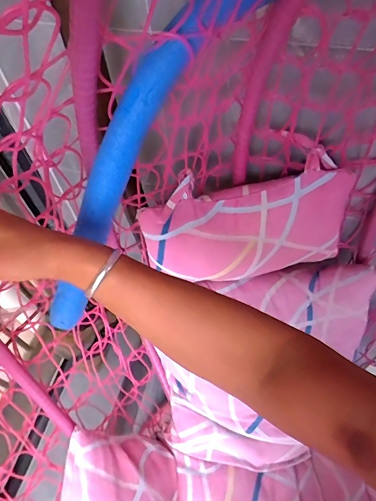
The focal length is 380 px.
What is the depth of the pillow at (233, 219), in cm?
60.5
